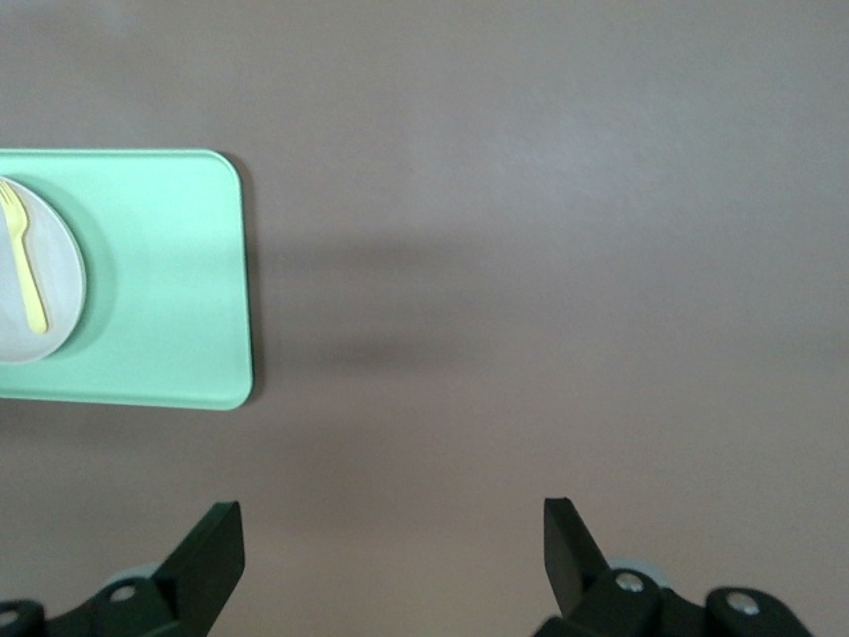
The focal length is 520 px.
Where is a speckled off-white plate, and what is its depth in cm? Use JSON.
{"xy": [55, 255], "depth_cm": 53.3}
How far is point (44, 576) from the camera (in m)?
0.637
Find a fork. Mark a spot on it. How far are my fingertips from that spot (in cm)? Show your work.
Where the fingertips would meet: at (393, 507), depth: about 16.4 cm
Fork: at (13, 206), depth: about 51.8 cm
Forward = object depth - fingertip depth = 51.8 - 16.4 = 35.4 cm
Right of the fingertips: about -41.0 cm
Down from the fingertips: about -17.6 cm
Total distance = sqrt(forward^2 + right^2 + down^2) = sqrt(35.4^2 + (-41.0)^2 + (-17.6)^2) = 57.0 cm
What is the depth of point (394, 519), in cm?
56.7
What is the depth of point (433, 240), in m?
0.494
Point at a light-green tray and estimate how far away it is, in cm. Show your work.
Location: (161, 337)
Edge pixels: (126, 151), (126, 404)
Apparent size = 404 - 151 = 253 px
Actual size: about 26.9 cm
Depth = focal length * actual size / apparent size = 520 * 26.9 / 253 = 55.3 cm
